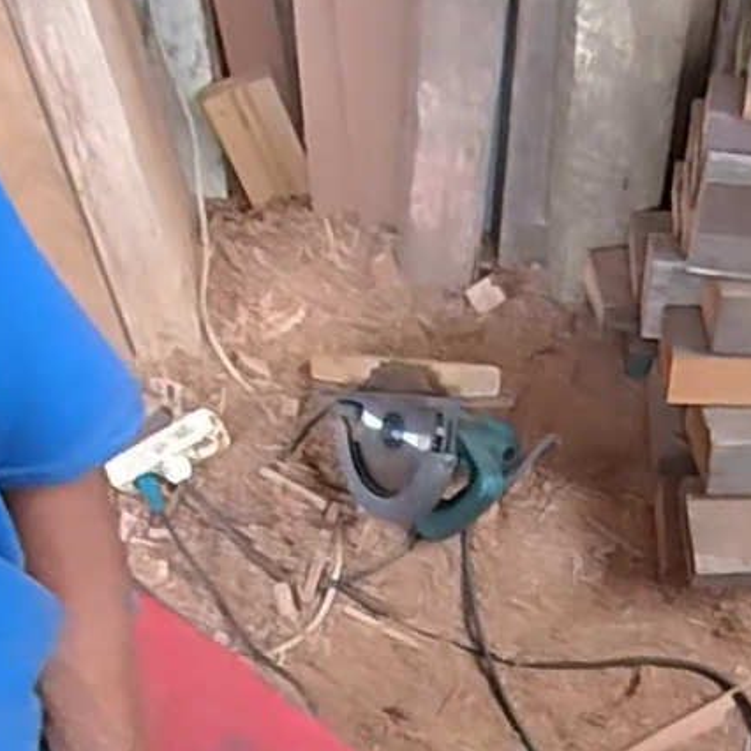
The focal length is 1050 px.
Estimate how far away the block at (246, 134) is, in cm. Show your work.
Edges: (229, 78), (287, 202)
Actual span ≈ 19.9 cm
Apparent span = √((287 − 229)² + (202 − 78)²) = 137 px
Depth = focal length × actual span / apparent span = 1050 × 19.9 / 137 = 152.5 cm
